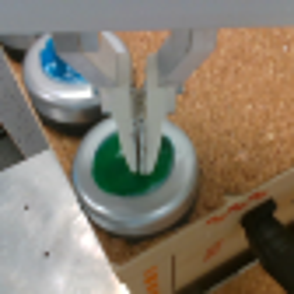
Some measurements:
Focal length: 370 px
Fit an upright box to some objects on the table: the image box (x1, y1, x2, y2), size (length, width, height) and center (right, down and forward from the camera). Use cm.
silver round push light: [74, 119, 200, 238], [6.3, 5.8, 4.0], [-0.5, 2.0, 20.2] cm

